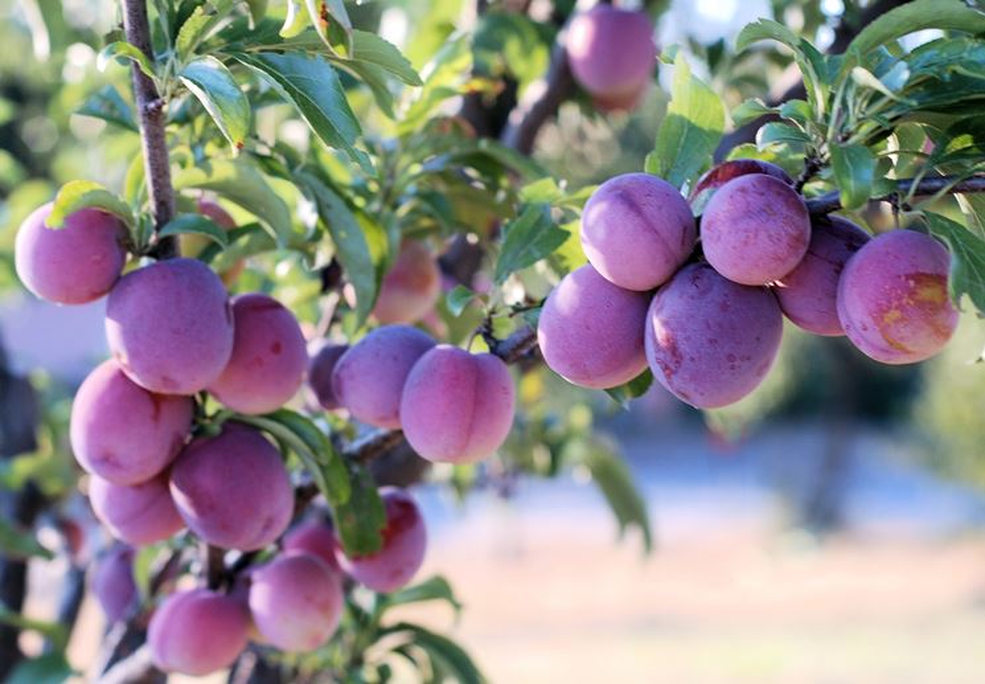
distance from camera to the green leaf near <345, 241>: 663 millimeters
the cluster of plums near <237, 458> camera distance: 638 millimeters
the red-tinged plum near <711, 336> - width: 44 millimeters
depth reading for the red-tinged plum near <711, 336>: 521 millimeters
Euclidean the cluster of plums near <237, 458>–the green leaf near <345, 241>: 94 millimeters
